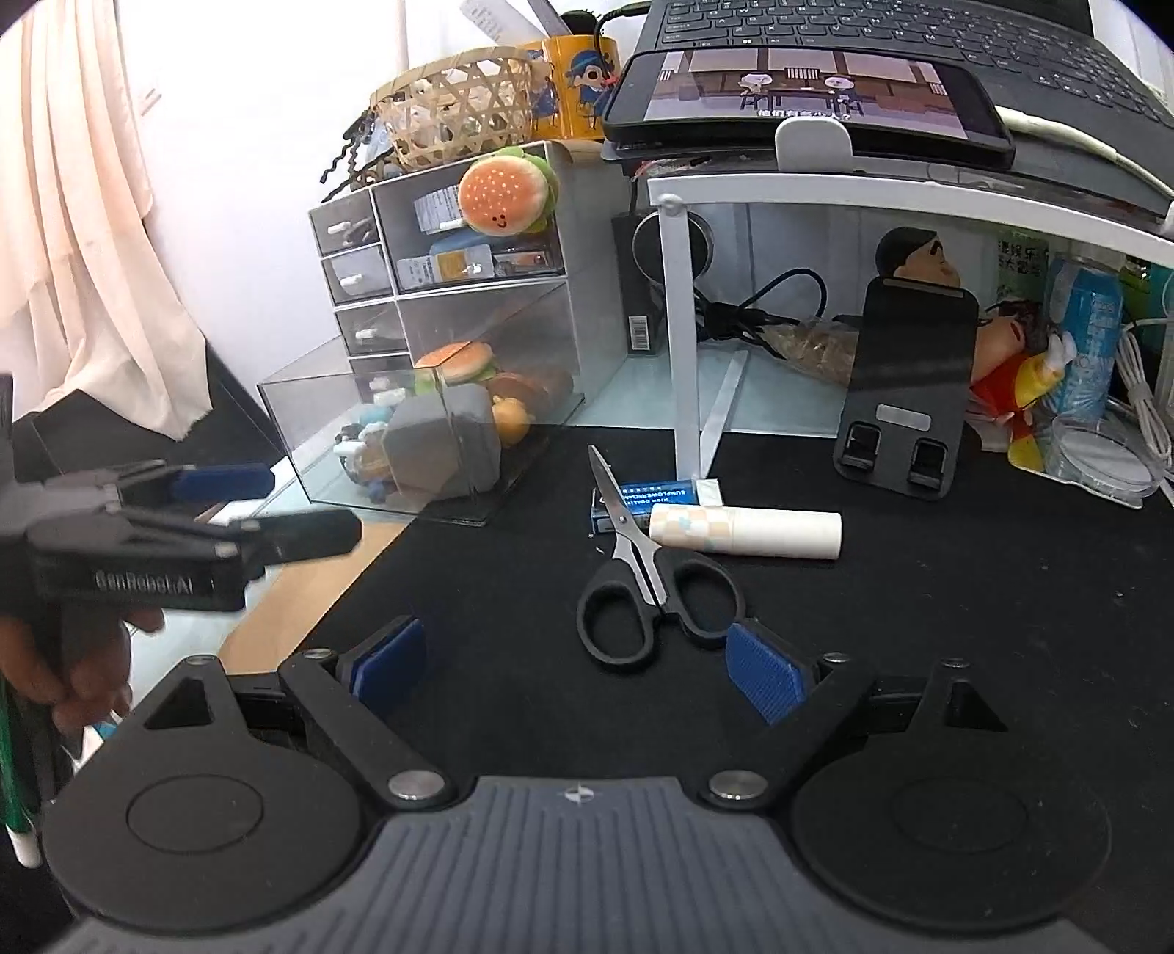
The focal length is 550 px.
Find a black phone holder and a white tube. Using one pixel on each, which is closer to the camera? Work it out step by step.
Black phone holder: pixel (902, 419), depth ≈ 24.0 cm
White tube: pixel (805, 534), depth ≈ 20.7 cm
Comparison: 20.7 < 24.0
Closer: white tube
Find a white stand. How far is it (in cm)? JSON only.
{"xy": [825, 183], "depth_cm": 16.0}
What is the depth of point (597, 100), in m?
0.32
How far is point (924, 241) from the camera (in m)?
0.31
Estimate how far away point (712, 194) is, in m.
0.18
